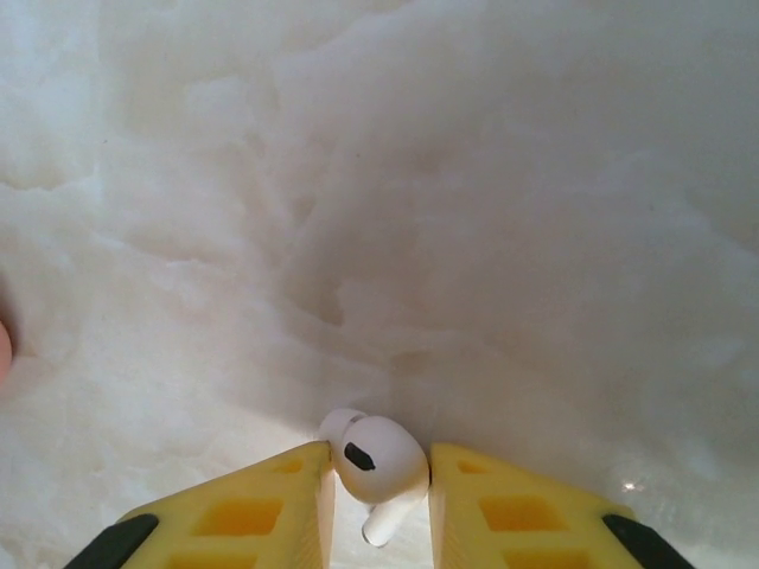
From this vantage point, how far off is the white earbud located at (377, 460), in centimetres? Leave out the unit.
8.3
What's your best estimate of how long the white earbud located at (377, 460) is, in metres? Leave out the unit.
0.024
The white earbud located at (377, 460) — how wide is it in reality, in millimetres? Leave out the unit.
16
